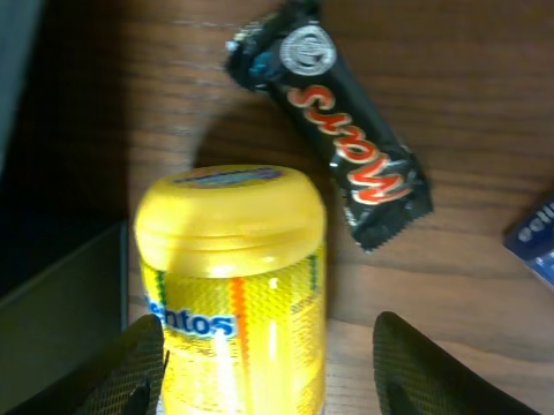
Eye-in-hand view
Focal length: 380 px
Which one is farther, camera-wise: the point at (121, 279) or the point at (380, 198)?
The point at (121, 279).
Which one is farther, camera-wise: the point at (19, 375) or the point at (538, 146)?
The point at (538, 146).
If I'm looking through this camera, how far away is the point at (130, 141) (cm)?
Approximately 14.3 cm.
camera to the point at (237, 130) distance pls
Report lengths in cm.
Approximately 13.9 cm.
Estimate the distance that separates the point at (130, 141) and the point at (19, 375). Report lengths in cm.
Approximately 8.5 cm.
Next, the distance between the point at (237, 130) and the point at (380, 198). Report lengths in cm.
Approximately 5.7 cm.
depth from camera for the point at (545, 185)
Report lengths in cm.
Approximately 13.9 cm.
